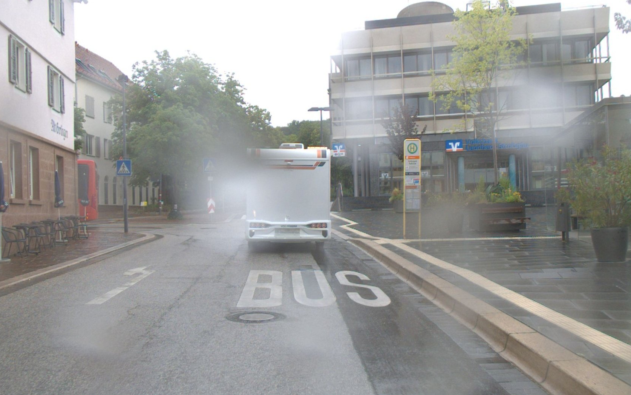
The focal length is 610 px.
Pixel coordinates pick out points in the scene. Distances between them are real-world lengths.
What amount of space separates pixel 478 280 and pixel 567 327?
3.15 meters

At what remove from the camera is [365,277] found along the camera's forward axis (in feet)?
37.7

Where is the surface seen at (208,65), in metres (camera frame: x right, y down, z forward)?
(-9.82, -11.53, 55.82)

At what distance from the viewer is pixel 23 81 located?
17.2 meters

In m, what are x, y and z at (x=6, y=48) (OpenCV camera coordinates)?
(-8.04, -3.67, 15.75)

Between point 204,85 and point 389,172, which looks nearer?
point 389,172

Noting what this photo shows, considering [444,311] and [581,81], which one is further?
[581,81]

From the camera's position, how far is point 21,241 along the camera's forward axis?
48.2 ft

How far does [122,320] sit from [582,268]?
708cm

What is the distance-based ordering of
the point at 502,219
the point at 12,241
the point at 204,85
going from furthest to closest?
the point at 204,85 > the point at 502,219 > the point at 12,241

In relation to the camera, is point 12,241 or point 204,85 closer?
point 12,241

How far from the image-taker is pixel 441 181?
46329 millimetres

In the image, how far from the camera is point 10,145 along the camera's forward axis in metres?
16.2

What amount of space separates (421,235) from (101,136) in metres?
39.3

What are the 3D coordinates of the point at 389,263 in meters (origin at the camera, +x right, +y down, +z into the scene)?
(1.62, 1.37, 13.30)

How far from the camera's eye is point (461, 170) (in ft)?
152

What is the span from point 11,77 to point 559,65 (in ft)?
144

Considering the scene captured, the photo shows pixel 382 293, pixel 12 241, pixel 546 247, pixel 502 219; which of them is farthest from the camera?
pixel 502 219

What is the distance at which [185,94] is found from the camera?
48.3 metres

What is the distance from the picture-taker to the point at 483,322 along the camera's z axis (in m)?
7.18

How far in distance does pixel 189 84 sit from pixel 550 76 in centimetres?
2865

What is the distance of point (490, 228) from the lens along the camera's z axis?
19.6m

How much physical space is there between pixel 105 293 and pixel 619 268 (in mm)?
8401
